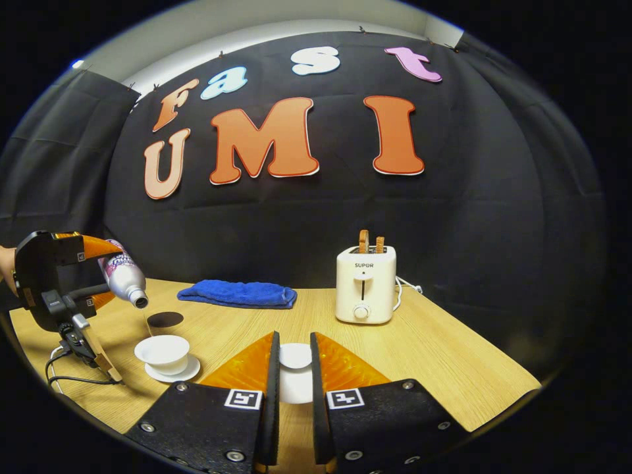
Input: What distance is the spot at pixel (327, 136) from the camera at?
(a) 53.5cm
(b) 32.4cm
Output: a
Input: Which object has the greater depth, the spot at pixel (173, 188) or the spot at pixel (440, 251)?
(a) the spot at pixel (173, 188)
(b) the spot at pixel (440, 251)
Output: a
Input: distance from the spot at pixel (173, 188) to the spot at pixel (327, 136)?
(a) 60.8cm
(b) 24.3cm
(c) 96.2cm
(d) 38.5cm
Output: a
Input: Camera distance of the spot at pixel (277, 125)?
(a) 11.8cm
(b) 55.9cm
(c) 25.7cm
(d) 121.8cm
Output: b
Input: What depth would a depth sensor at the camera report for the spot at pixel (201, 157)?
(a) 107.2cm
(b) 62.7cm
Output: b
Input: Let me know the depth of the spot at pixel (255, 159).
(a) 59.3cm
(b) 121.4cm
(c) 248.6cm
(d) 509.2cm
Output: a
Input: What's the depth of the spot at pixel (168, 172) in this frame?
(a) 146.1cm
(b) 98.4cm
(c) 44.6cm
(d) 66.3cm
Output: d
